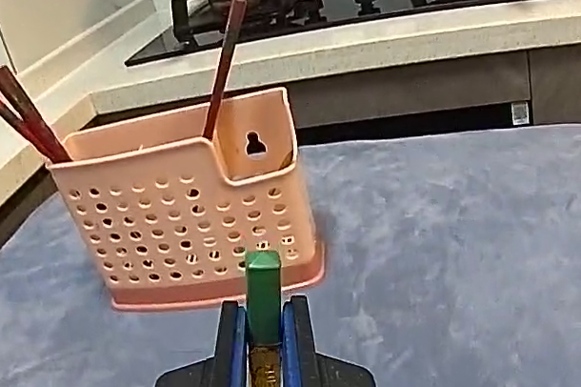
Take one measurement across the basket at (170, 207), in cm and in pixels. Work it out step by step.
Physical size ≈ 16.0 cm
Opposite edges: (165, 112), (208, 305)
Apparent size = √((208 - 165)² + (305 - 112)²) = 198 px
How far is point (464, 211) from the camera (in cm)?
49.4
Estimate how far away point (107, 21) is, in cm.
123.6
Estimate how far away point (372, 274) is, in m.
0.454
